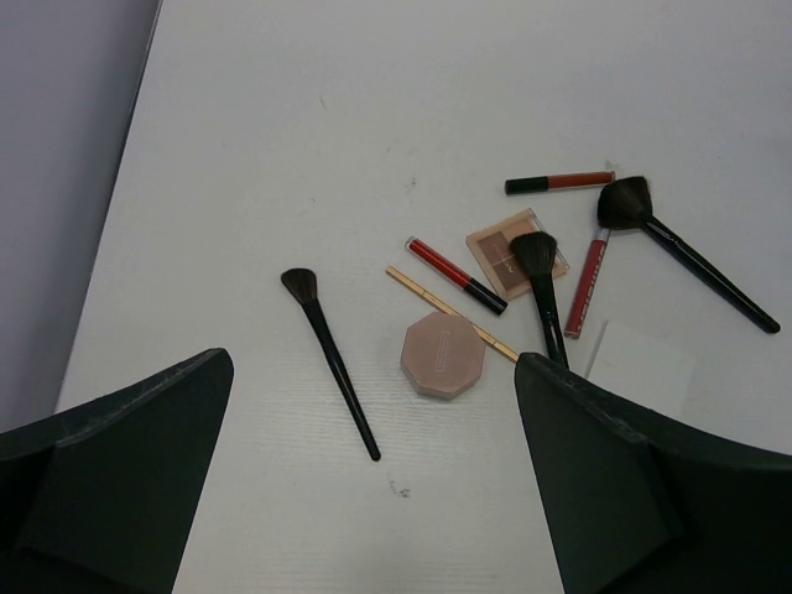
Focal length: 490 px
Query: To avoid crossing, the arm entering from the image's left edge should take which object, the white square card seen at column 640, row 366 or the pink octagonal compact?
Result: the pink octagonal compact
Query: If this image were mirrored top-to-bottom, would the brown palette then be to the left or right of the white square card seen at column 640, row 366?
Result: left
